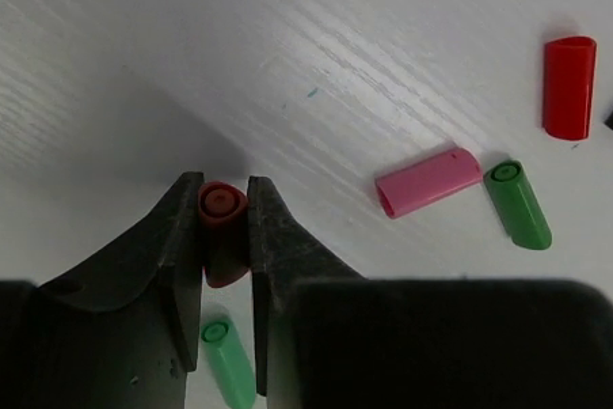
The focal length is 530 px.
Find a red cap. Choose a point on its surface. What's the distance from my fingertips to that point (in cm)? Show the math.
Where the fingertips would meet: pixel (227, 185), depth ~ 14.9 cm
Red cap: pixel (571, 57), depth ~ 15.2 cm
Forward = object depth - fingertip depth = 15.2 - 14.9 = 0.3 cm
Right of the fingertips ~ 10.0 cm
Down from the fingertips ~ -3.6 cm
Total distance = sqrt(forward**2 + right**2 + down**2) = sqrt(0.3**2 + 10.0**2 + (-3.6)**2) = 10.6 cm
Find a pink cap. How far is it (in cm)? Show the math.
Pixel: (453, 170)
Edge pixels: (381, 201), (476, 160)
Span in the image = sqrt((476 - 381)**2 + (201 - 160)**2) = 103 px
Physical span ~ 3.1 cm
Distance from the camera = focal length * physical span / span in the image = 530 * 3.1 / 103 = 16.0 cm
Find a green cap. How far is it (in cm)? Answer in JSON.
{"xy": [507, 184], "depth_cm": 16.5}
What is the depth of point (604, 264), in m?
0.192
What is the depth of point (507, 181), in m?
0.164
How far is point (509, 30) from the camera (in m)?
0.154
